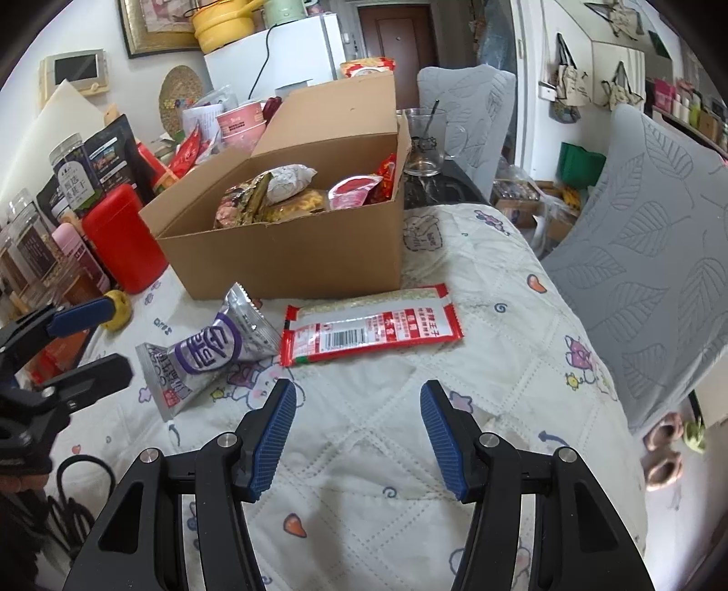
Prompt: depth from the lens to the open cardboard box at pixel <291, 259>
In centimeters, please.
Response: It's about 21.2 centimeters away.

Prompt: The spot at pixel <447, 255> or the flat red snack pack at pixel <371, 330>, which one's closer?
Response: The flat red snack pack at pixel <371, 330> is closest.

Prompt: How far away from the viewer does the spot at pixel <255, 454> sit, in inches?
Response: Estimated at 2.8 inches.

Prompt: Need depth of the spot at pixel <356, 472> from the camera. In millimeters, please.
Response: The camera is 145 millimeters from the spot at pixel <356, 472>.

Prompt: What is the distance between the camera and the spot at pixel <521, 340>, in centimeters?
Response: Looks like 18.1 centimeters.

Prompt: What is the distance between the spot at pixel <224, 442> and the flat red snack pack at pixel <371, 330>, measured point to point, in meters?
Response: I get 0.144 meters.

